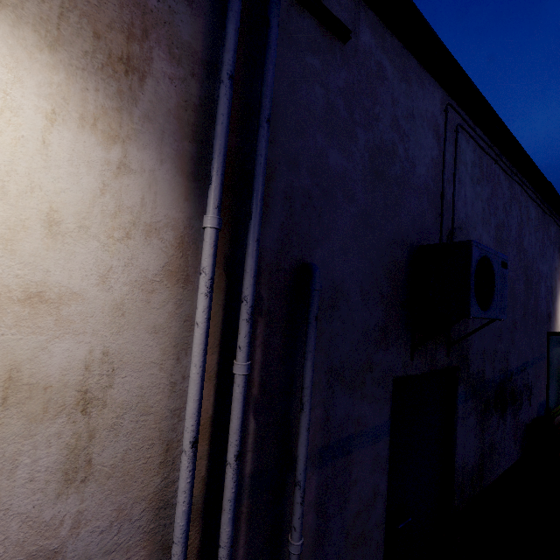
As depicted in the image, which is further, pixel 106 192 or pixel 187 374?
pixel 187 374

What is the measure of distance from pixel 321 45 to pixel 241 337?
5.81 feet

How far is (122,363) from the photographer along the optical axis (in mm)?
1051

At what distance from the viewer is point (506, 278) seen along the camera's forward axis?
7.75 feet

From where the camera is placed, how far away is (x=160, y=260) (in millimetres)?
1134

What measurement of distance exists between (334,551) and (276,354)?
1.34 meters

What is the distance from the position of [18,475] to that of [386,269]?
2.11 meters

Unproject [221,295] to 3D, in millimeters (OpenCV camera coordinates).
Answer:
(-268, 71, 1290)

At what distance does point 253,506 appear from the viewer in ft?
4.53

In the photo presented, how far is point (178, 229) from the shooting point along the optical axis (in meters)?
1.18

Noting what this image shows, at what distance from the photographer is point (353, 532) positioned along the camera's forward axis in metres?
1.82

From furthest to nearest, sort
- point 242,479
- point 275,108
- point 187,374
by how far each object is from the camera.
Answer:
point 275,108 → point 242,479 → point 187,374

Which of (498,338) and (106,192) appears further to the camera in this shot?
(498,338)

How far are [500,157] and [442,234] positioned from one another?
1923 millimetres

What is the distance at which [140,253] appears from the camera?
1.09 metres

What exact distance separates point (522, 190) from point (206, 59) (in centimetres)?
483

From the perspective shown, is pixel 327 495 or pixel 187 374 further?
pixel 327 495

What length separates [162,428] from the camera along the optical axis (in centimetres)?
113

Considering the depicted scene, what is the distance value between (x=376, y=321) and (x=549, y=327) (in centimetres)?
512

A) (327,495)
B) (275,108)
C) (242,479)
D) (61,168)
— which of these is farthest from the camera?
(327,495)

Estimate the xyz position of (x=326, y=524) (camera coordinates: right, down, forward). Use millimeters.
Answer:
(281, 1467, 1680)

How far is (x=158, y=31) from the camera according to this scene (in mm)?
1137

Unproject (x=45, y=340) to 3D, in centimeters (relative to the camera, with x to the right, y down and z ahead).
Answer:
(-77, 20, 92)
